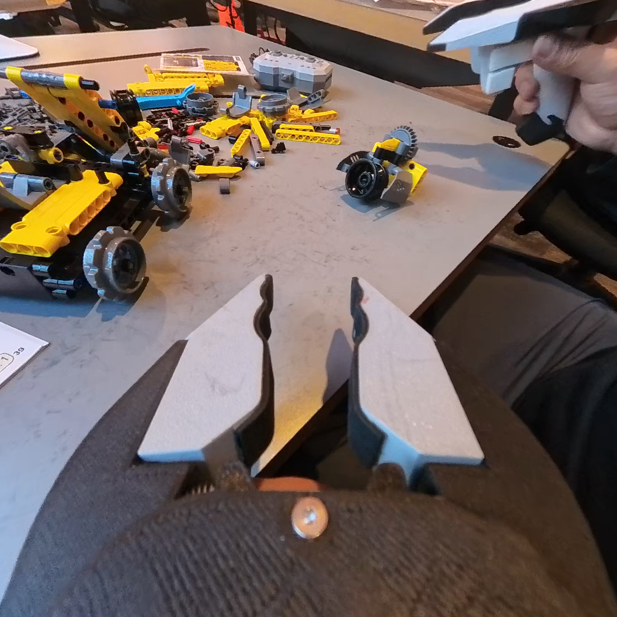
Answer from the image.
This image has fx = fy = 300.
Is it the spot at <132, 146> or the spot at <478, 90> that's closer to the camera? Tell me briefly.
=> Closer: the spot at <132, 146>
Is it the spot at <455, 426> or the spot at <420, 238> that's closer to the camera? Tell me briefly.
=> Closer: the spot at <455, 426>
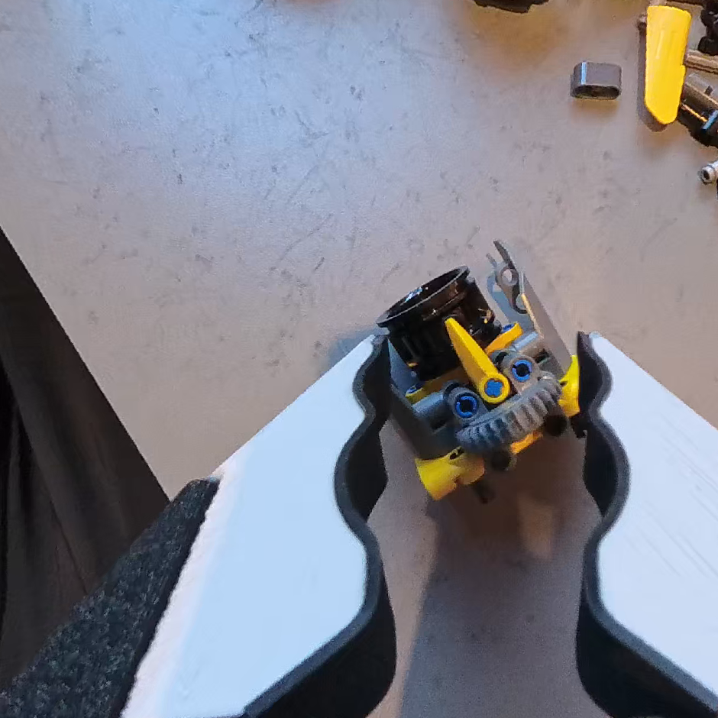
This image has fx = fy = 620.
Is it the spot at <63, 577> or the spot at <106, 133> that's closer to the camera? Tell me briefly.
=> Closer: the spot at <106, 133>
Is it the spot at <72, 40> or the spot at <493, 236> that's closer to the camera? Tell me briefly.
=> Closer: the spot at <493, 236>
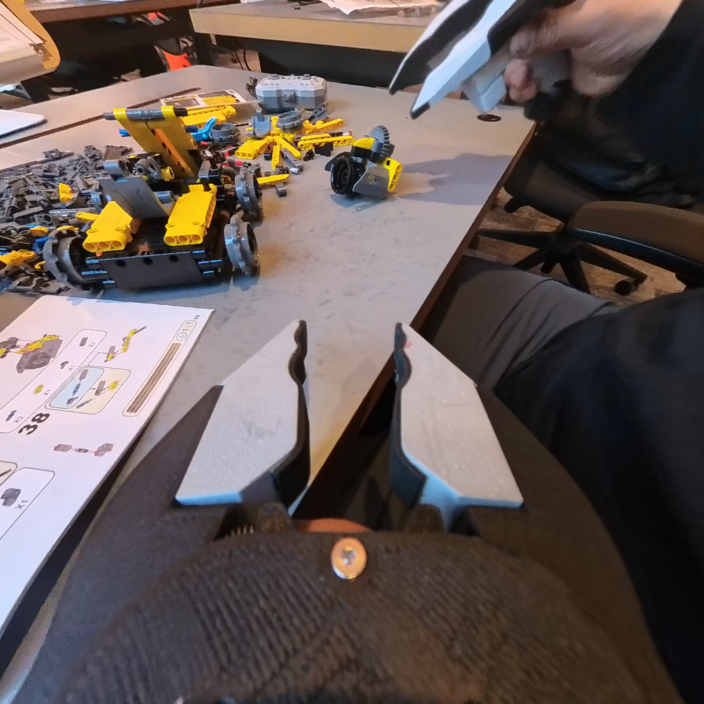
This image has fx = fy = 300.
Is it the spot at <342, 277> or the spot at <555, 466> that's closer to the camera? Tell me briefly.
=> Closer: the spot at <555, 466>
Is it the spot at <1, 326> or the spot at <231, 549> that's closer to the camera? Tell me briefly.
=> Closer: the spot at <231, 549>
